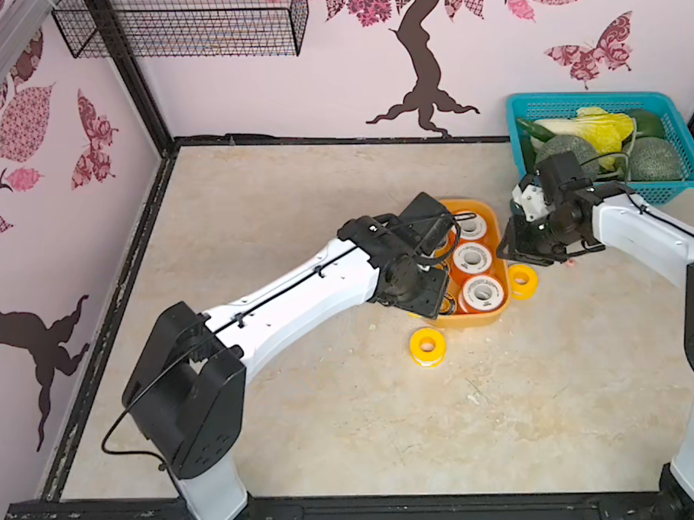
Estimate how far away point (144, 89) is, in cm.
113.5
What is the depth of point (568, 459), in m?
0.821
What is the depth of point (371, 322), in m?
0.959
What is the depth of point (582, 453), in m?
0.824
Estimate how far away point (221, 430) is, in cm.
47.5
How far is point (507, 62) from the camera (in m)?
1.146
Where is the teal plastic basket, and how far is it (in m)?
(537, 108), 1.193 m
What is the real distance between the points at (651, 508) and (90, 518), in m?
0.782
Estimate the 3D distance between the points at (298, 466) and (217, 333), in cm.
45.1
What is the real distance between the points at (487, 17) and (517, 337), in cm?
60.0
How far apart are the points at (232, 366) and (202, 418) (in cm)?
4.6
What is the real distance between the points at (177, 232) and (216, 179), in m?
0.146
